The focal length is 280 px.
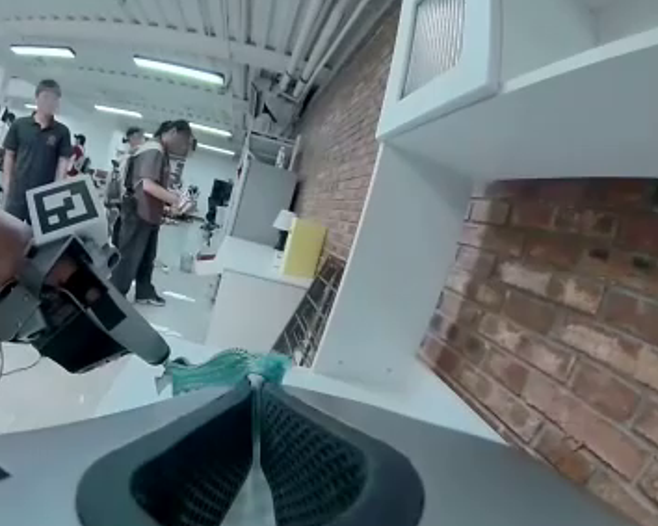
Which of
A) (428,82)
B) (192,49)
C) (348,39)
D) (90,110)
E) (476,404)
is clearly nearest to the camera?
(428,82)

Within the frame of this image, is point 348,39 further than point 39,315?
Yes

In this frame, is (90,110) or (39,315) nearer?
(39,315)

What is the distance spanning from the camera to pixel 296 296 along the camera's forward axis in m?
1.445

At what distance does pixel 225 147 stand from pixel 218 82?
1022 mm

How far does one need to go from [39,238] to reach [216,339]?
1.404 metres

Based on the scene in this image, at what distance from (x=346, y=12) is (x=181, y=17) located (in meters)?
1.934

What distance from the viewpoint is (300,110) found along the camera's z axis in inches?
150.88

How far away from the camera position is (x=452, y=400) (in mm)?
516

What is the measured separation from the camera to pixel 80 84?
2801 mm

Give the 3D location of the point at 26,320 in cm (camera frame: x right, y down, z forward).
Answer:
(-23.4, 5.1, 14.0)

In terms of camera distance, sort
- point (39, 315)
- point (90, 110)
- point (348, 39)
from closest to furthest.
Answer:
1. point (39, 315)
2. point (348, 39)
3. point (90, 110)

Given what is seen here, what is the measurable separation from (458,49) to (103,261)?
52.3 centimetres

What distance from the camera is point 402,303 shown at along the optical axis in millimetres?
633

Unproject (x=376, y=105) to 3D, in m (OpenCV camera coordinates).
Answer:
(0.281, -0.834, 1.397)

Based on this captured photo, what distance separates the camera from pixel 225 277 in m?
1.363

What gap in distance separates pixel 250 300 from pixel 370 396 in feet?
3.184

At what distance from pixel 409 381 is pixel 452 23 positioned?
703 millimetres

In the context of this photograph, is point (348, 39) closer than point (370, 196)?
No

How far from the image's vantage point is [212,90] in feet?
11.631

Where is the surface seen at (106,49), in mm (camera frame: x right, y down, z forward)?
(-2716, -2823, 2293)

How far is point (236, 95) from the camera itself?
12.080 feet

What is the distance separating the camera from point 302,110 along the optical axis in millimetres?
3856
